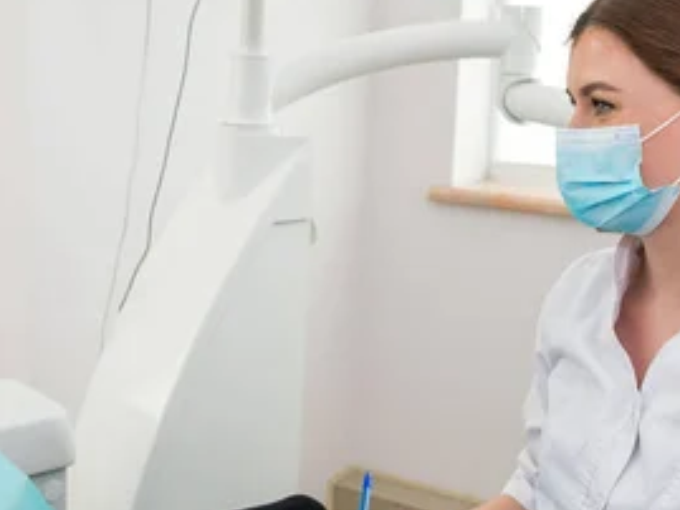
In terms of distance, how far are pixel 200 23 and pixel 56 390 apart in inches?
31.2

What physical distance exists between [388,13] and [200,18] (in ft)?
2.04

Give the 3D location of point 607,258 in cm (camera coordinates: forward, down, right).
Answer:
(121, 0, 29)

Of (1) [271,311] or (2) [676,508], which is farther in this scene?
(1) [271,311]

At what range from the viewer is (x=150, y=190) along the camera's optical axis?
89.5 inches

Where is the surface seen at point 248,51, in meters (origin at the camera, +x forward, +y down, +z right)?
(1.74, -0.32, -0.14)

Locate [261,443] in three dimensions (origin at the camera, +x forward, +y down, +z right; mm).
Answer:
(1841, 310, -129)

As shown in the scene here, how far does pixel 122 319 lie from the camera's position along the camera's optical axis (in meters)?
1.76

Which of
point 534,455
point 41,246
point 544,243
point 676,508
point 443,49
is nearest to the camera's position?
point 676,508

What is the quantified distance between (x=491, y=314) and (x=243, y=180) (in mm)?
1093

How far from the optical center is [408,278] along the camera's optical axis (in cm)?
283

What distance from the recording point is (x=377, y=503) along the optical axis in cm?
288

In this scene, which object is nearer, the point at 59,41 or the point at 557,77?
the point at 59,41

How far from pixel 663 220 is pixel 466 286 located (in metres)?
1.63

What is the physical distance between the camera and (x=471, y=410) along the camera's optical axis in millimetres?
2787

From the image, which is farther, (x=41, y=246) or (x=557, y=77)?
(x=557, y=77)

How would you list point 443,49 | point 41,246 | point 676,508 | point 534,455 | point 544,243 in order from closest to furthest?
1. point 676,508
2. point 534,455
3. point 443,49
4. point 41,246
5. point 544,243

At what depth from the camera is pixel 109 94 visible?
212 cm

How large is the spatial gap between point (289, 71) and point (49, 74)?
1.59 feet

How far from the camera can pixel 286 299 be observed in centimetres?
182

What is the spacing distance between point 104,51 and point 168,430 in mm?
797

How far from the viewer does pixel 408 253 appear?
111 inches

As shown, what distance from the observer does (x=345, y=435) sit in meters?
2.98
